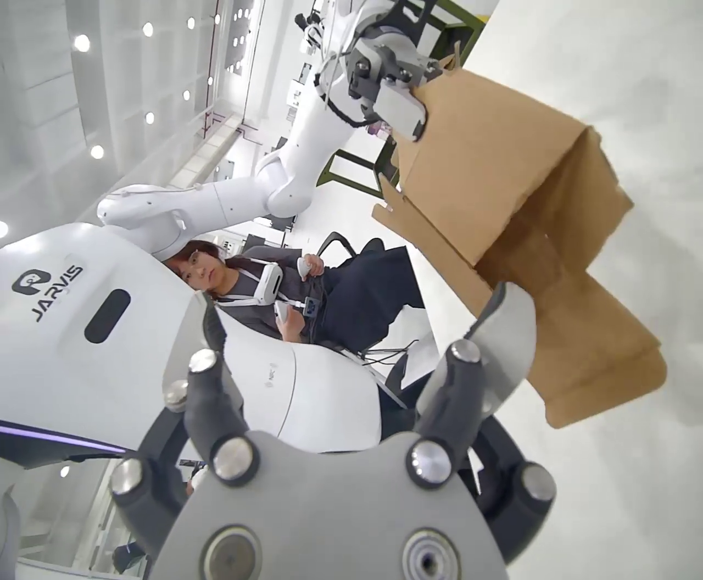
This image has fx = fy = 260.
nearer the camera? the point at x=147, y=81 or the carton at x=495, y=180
carton at x=495, y=180
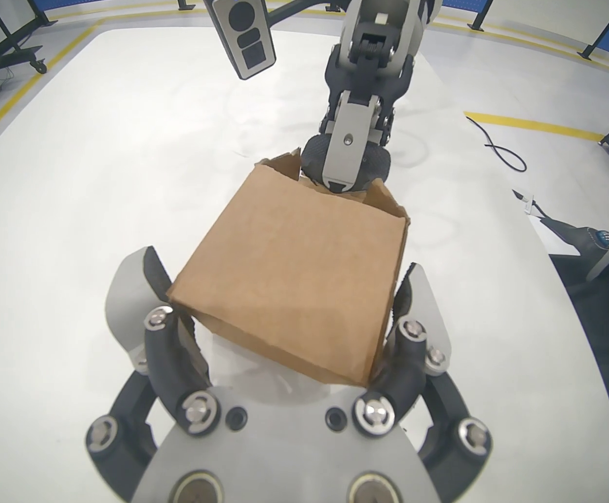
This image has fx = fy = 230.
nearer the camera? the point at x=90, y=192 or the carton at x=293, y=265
carton at x=293, y=265
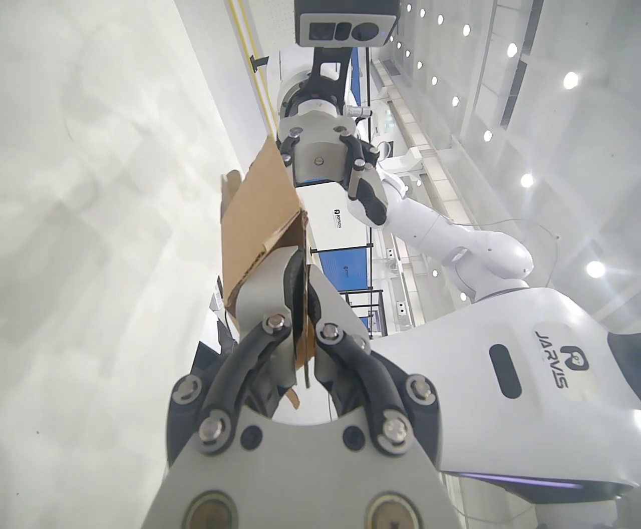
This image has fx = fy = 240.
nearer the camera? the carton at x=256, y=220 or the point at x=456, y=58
carton at x=256, y=220
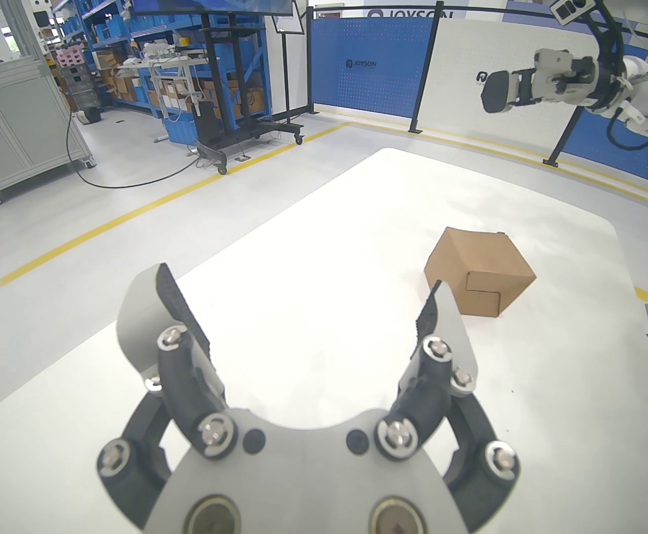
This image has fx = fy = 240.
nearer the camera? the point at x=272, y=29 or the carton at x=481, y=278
carton at x=481, y=278
